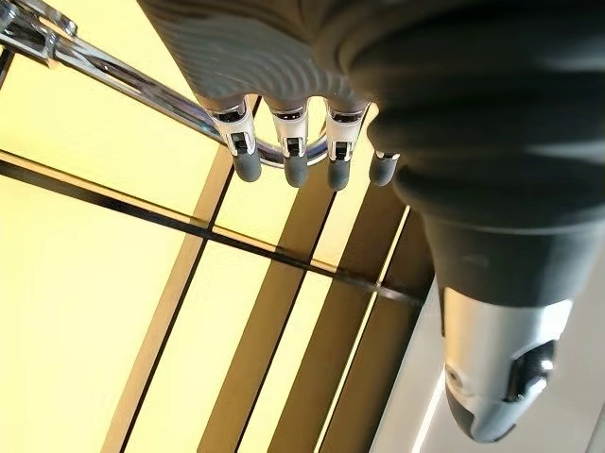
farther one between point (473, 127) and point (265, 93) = point (265, 93)
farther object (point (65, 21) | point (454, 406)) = point (65, 21)
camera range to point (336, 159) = 155 millimeters
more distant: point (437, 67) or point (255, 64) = point (255, 64)
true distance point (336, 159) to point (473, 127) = 114 millimeters
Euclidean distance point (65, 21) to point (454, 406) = 307 millimeters
